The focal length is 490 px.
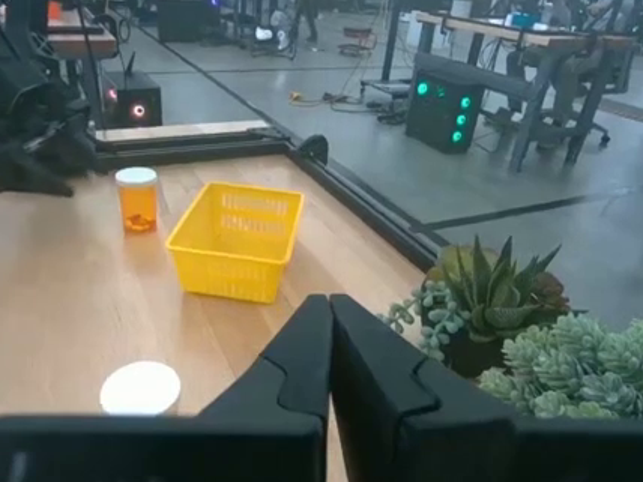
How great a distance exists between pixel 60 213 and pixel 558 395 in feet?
1.797

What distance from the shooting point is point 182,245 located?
45.0 cm

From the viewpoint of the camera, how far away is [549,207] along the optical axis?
3084mm

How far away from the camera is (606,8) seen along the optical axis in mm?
3512

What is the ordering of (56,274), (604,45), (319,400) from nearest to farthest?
(319,400), (56,274), (604,45)

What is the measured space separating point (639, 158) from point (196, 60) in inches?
160.22

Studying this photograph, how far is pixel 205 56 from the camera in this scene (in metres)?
4.902

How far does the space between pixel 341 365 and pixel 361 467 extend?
0.017 metres

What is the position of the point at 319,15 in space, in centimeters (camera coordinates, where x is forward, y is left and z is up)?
(497.8, 3.5, 234.0)

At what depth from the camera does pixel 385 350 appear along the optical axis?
0.076 metres

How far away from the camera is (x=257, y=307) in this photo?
1.493 feet

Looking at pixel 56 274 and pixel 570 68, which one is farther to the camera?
pixel 570 68

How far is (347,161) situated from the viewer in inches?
134.48

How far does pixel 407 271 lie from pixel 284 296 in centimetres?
15.1

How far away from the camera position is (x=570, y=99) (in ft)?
11.946

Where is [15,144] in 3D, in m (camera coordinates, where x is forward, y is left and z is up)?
(0.461, 0.314, 0.099)

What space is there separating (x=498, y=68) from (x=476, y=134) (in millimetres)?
590

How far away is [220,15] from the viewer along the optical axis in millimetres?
4954

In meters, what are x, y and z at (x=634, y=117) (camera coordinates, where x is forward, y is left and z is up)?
(4.908, -3.008, 1.192)

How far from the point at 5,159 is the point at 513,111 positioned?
401.7 centimetres

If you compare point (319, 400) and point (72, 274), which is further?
point (72, 274)

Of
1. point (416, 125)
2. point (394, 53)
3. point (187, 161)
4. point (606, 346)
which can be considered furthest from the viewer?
point (394, 53)

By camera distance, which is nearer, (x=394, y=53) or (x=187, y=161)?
(x=187, y=161)
